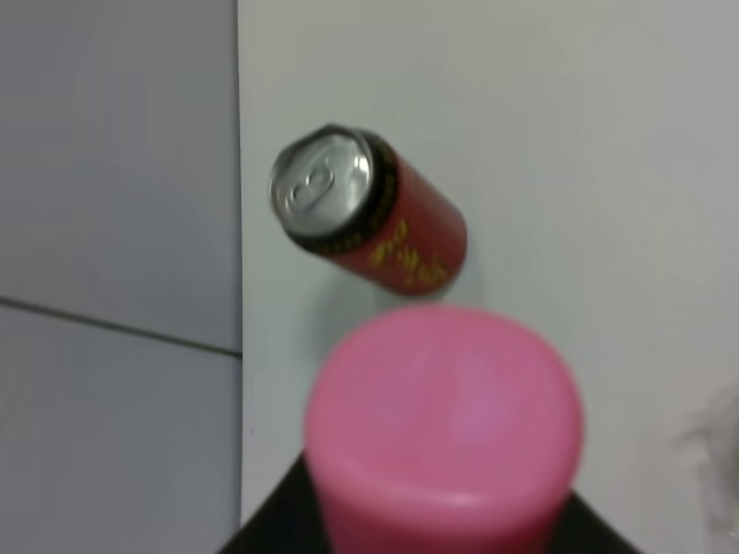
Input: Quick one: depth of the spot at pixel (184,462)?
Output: Around 39.0 cm
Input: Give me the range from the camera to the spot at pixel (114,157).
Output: Around 39.8 cm
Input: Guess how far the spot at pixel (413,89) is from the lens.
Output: Around 44.0 cm
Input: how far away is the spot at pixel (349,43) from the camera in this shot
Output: Around 47.4 cm
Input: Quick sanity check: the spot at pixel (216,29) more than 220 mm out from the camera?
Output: Yes
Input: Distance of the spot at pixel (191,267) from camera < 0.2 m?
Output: No
